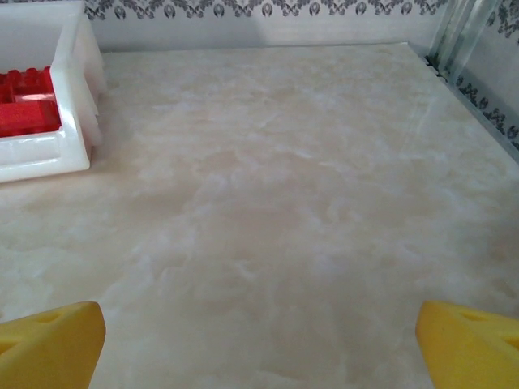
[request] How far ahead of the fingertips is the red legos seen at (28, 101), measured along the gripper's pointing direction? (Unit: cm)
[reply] 17.6
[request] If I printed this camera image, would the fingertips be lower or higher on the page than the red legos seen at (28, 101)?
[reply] lower
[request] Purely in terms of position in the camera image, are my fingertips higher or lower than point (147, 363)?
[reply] higher
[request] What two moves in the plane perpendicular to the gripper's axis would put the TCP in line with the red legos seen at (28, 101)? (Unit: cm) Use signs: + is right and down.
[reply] [-17.3, -3.5]
